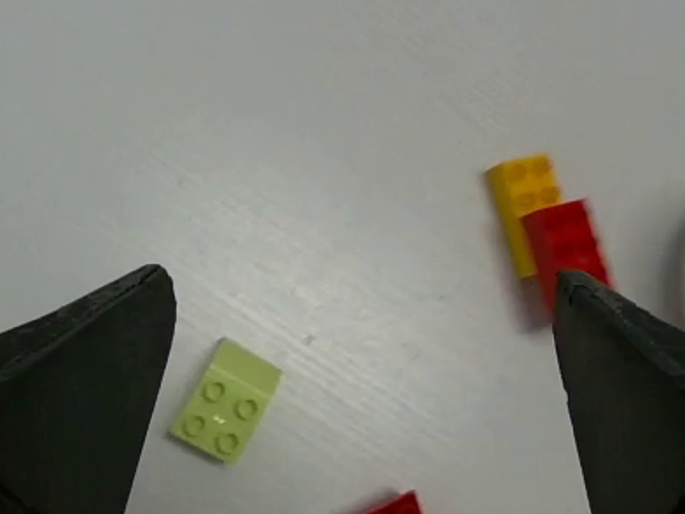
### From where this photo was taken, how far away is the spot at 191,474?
0.317 meters

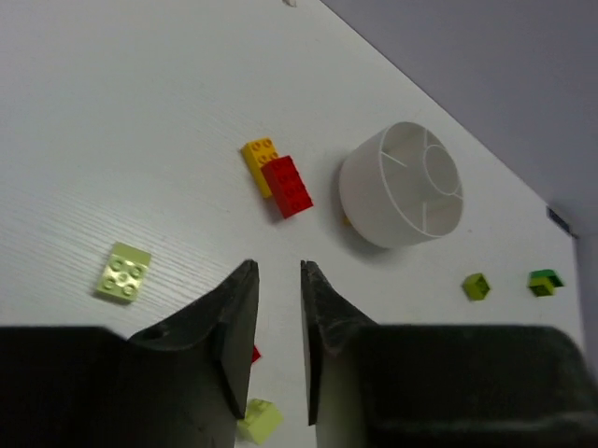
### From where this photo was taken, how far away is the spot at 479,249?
0.630 meters

